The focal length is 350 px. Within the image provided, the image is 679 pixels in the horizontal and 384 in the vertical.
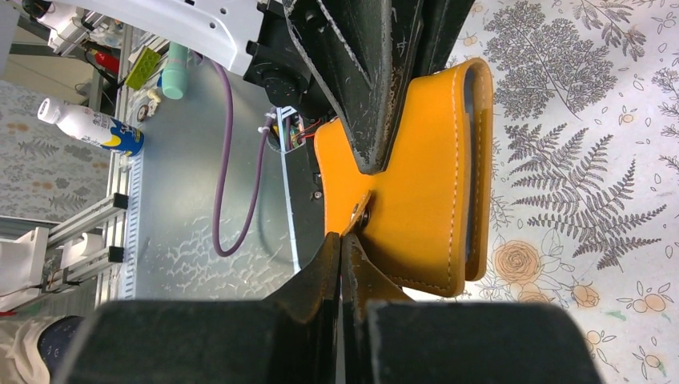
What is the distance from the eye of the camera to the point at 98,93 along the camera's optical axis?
238.0cm

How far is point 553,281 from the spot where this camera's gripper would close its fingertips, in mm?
244

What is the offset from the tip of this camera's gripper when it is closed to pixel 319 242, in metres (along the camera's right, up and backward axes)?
(-0.027, -0.038, -0.274)

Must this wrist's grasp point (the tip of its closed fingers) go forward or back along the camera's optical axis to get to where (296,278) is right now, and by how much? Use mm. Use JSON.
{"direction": "back", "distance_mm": 58}

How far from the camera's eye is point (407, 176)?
13.7 cm

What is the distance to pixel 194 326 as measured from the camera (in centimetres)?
3.2

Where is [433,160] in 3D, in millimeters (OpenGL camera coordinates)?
(33, 13, -124)

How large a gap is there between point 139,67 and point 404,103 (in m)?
0.818

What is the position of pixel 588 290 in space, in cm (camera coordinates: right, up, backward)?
(20.5, -7.9, -28.6)

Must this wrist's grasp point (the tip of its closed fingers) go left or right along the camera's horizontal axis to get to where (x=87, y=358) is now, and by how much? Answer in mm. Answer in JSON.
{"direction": "left", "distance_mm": 22}

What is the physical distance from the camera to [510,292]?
1.028 feet

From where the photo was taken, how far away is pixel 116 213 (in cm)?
67.5

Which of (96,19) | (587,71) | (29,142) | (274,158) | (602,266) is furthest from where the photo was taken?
(29,142)

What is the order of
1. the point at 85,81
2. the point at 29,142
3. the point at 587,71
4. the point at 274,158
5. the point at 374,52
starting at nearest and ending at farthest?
the point at 374,52, the point at 587,71, the point at 274,158, the point at 29,142, the point at 85,81

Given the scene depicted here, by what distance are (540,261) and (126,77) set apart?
0.928m

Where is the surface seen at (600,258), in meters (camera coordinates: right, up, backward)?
(0.216, -0.053, -0.287)

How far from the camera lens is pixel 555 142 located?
1.074ft

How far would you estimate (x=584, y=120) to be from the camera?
1.048 feet

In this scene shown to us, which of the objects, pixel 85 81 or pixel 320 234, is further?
pixel 85 81

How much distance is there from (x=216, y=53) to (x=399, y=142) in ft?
0.936

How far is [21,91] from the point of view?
1765 mm

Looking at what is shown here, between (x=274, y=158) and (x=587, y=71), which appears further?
(x=274, y=158)

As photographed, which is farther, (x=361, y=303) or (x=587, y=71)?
(x=587, y=71)

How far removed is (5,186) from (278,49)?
6.458 feet

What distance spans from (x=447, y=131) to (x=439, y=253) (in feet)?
0.138

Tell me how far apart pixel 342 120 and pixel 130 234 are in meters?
0.630

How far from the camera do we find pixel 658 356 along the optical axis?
0.255m
